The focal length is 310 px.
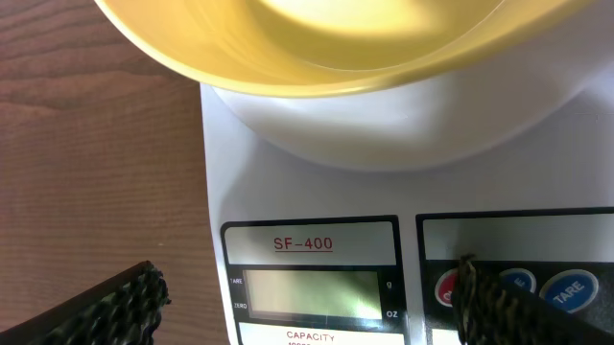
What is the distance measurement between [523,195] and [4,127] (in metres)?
0.288

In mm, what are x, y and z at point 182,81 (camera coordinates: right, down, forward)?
(-64, -46, 155)

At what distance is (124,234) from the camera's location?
0.168 meters

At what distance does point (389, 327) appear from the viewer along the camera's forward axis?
10.6 centimetres

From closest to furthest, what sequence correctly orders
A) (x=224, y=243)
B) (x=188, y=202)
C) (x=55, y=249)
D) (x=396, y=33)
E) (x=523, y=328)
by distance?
(x=523, y=328), (x=396, y=33), (x=224, y=243), (x=188, y=202), (x=55, y=249)

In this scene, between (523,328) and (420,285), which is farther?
(420,285)

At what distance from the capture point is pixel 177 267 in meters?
0.156

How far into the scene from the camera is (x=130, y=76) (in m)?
0.167

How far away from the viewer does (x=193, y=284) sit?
153mm

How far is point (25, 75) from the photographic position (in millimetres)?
196

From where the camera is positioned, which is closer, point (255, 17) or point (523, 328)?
point (523, 328)

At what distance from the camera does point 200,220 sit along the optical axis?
15.2 centimetres

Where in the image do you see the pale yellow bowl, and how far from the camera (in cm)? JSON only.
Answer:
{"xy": [317, 38], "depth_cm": 9.5}

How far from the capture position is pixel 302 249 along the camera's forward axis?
113mm

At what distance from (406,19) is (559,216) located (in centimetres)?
7.1

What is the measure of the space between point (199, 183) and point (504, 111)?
12.8 cm

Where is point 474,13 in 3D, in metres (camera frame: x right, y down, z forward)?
(0.046, -0.044, 0.086)

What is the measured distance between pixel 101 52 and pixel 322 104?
15.4 cm
